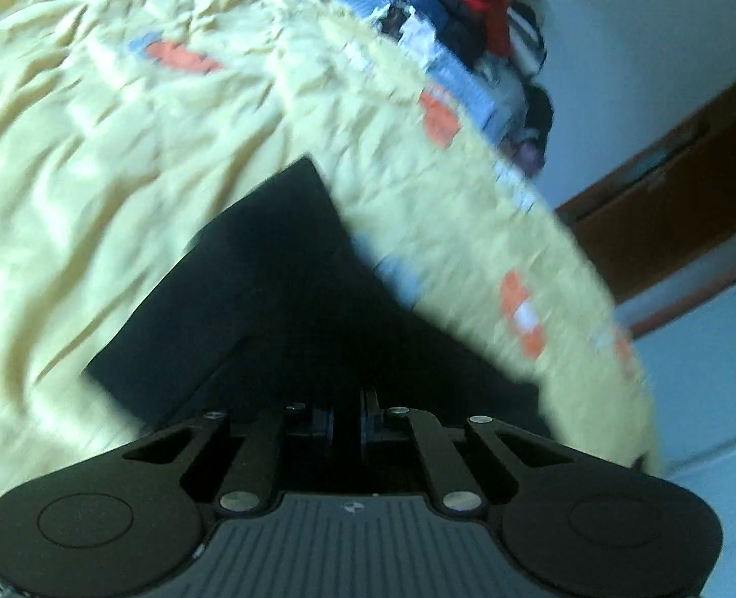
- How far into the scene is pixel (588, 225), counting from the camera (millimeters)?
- 2084 millimeters
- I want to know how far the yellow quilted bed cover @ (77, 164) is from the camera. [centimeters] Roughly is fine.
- 16 centimeters
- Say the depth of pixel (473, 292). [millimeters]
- 352 millimeters
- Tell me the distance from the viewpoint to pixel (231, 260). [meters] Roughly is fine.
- 0.19 meters
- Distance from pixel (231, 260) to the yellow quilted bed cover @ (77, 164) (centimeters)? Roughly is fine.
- 11 centimeters
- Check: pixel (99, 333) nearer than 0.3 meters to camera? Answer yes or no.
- Yes
